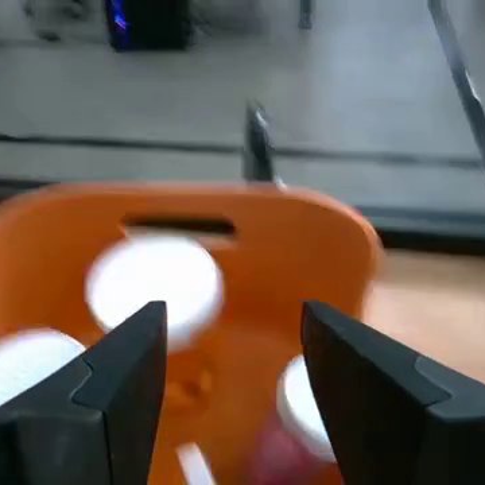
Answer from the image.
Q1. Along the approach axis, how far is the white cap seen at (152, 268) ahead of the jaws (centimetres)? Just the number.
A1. 5.6

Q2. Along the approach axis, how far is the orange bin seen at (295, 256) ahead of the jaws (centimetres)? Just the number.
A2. 6.7

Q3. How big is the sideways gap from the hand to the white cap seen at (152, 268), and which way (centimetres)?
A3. 2.8 left

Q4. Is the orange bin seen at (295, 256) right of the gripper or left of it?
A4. right

